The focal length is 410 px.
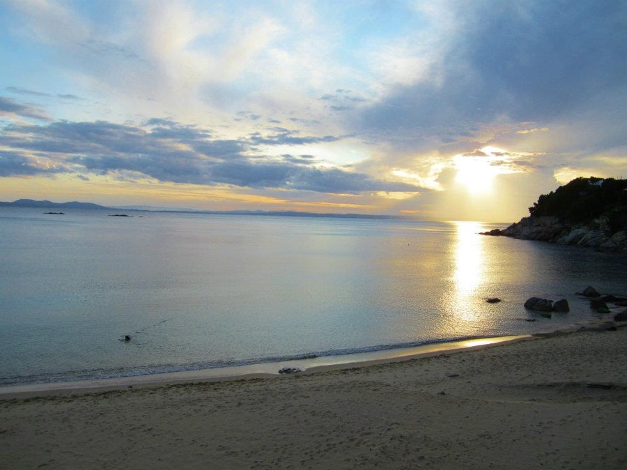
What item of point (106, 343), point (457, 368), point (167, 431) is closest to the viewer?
point (167, 431)

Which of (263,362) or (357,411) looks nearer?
(357,411)

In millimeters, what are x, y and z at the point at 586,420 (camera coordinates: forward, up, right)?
(8578, -3904, 5739)

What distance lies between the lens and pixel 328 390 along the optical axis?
34.9 feet

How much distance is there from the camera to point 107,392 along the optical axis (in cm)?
1098

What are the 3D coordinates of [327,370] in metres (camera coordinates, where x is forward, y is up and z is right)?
(13.29, -4.39, 0.46)

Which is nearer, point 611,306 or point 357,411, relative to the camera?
point 357,411

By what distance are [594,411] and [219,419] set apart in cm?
830

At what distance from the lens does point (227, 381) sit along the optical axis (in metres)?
11.9

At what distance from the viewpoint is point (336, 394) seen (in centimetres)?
1035

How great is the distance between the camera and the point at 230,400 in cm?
1009

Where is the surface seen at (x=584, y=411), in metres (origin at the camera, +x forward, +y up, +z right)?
(9.06, -3.92, 6.02)

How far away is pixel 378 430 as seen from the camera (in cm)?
834

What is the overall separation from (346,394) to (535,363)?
6958 mm

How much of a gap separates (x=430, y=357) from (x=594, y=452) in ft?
23.3

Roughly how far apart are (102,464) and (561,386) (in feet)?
36.1

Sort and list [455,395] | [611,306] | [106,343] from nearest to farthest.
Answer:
[455,395], [106,343], [611,306]

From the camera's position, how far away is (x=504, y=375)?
39.5ft

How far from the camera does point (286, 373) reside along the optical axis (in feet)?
42.8

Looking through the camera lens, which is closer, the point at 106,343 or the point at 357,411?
the point at 357,411

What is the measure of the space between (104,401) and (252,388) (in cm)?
369

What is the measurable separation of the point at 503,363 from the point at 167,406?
1032cm

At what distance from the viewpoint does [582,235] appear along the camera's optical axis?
7538 centimetres
